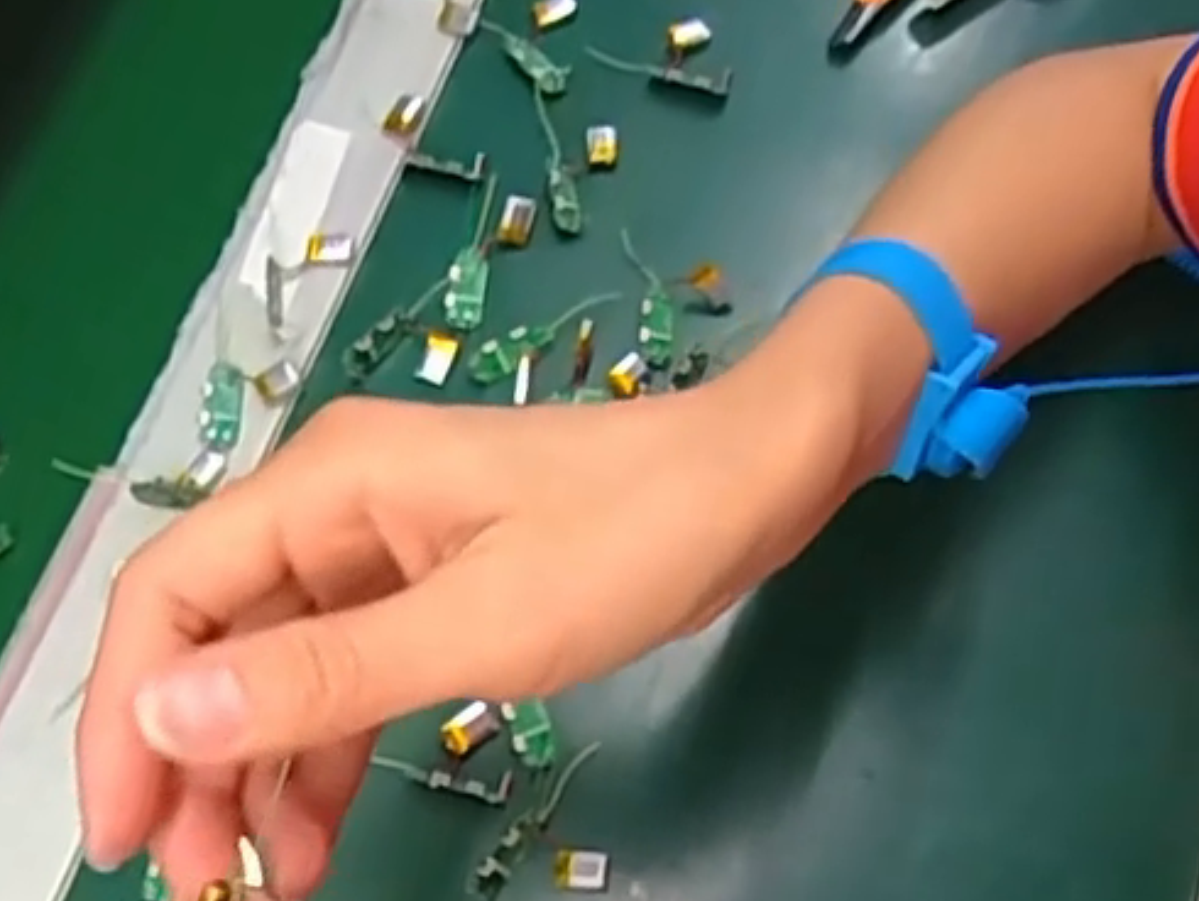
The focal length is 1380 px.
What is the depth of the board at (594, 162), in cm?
46.9
